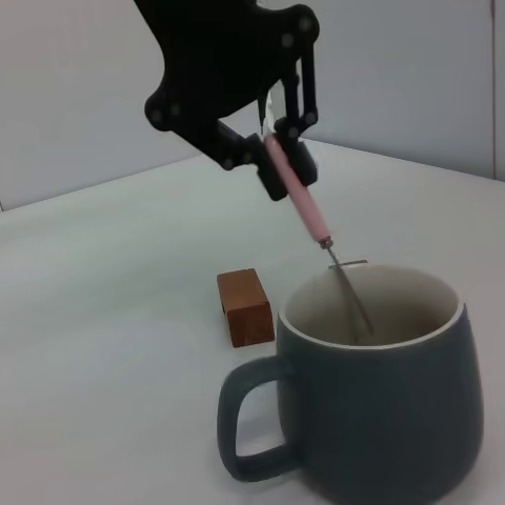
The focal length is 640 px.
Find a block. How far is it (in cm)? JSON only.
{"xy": [244, 308], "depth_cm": 41.8}
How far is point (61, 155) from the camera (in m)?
0.844
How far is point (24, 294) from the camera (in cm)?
57.7
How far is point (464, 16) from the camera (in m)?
0.622
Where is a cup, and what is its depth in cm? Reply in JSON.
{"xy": [390, 420], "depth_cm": 26.7}
